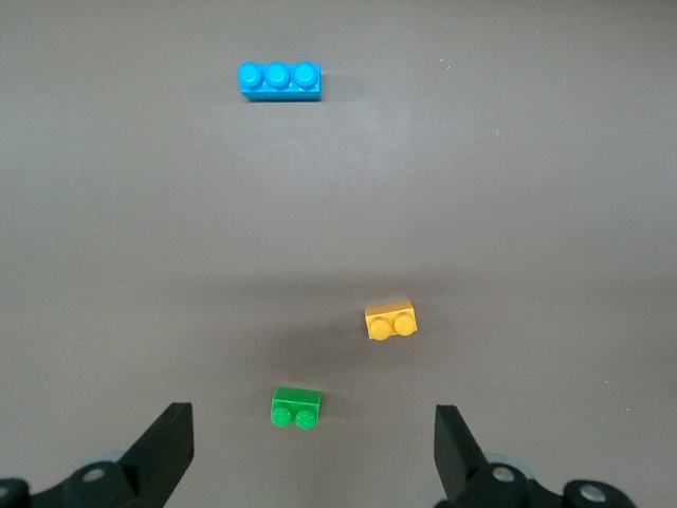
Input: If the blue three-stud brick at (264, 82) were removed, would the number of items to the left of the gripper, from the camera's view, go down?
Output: Yes
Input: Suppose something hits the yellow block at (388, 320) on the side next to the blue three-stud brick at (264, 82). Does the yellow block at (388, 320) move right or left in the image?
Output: Right
